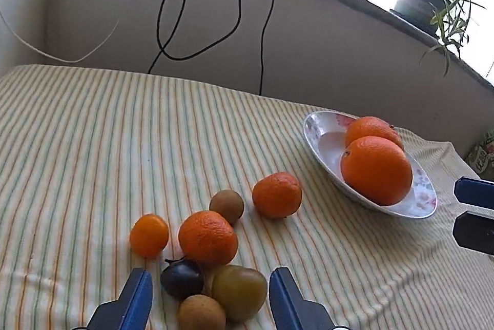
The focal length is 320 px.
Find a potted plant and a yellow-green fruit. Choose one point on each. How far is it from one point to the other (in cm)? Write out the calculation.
Potted plant: at (437, 3), depth ≈ 42.9 cm
Yellow-green fruit: at (238, 288), depth ≈ 16.5 cm
Gap across the image ≈ 63.5 cm
Depth gap = 42.9 - 16.5 = 26.4 cm
Distance = √(gap across the image² + depth gap²) = √(63.5² + 26.4²) = 68.8 cm
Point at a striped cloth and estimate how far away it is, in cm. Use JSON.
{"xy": [5, 246], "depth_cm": 16.6}
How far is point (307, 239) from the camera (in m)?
0.237
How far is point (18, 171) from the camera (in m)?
0.214
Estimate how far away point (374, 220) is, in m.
0.280
